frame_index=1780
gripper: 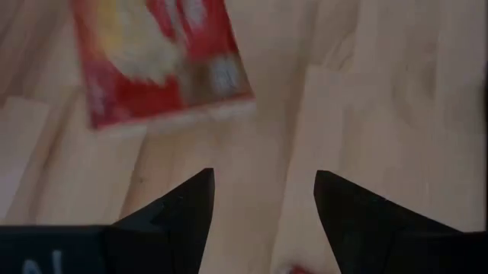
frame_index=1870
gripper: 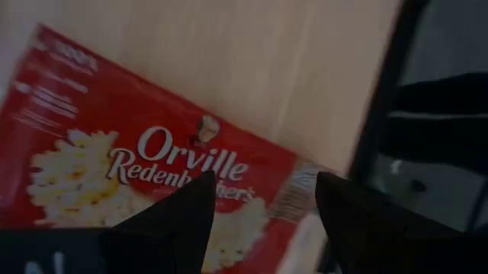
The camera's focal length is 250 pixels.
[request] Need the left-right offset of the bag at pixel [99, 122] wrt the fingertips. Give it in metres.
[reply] 0.075 metres to the left
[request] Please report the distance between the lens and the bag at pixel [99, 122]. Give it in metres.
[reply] 0.109 metres
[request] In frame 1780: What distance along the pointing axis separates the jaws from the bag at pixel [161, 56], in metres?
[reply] 0.145 metres
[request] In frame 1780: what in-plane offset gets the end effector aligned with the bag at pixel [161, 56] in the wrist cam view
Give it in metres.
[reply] 0.089 metres to the left, 0.050 metres up
